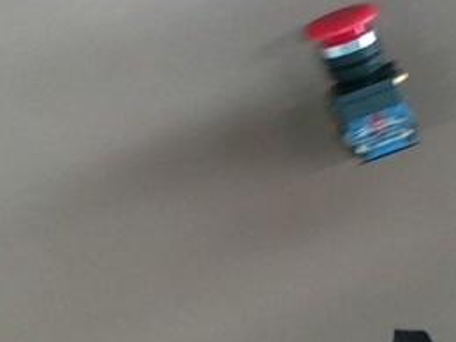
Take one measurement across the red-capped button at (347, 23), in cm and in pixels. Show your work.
Real size ≈ 3.7 cm
Endpoints: (310, 39), (378, 11)
Apparent size = √((378 - 310)² + (39 - 11)²) = 74 px
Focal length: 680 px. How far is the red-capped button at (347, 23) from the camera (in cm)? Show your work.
Depth = focal length × real size / apparent size = 680 × 3.7 / 74 = 34.0 cm
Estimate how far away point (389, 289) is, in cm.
40.7
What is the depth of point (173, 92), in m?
0.386
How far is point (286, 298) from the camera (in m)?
0.411
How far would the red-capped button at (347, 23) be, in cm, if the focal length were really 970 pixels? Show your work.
Depth = focal length × real size / apparent size = 970 × 3.7 / 74 = 48.5 cm
